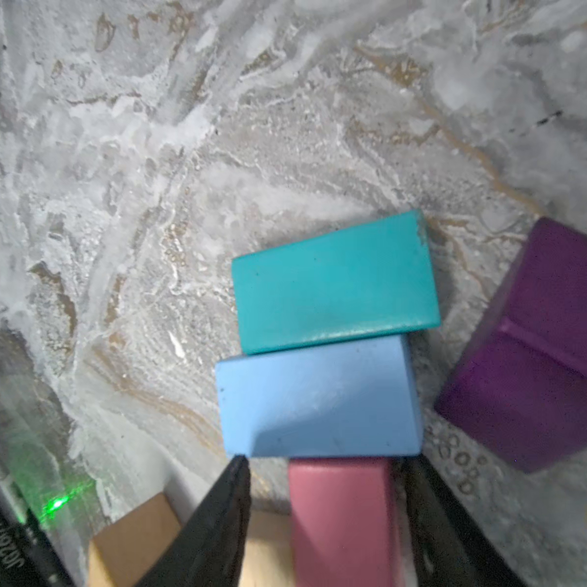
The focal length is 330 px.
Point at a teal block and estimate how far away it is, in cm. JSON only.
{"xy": [333, 290], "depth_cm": 9.0}
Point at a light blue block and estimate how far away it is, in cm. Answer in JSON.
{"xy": [317, 401], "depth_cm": 9.1}
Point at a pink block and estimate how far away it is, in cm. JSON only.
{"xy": [341, 524], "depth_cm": 8.5}
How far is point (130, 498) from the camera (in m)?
0.132
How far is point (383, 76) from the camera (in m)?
0.104
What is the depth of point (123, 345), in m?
0.137
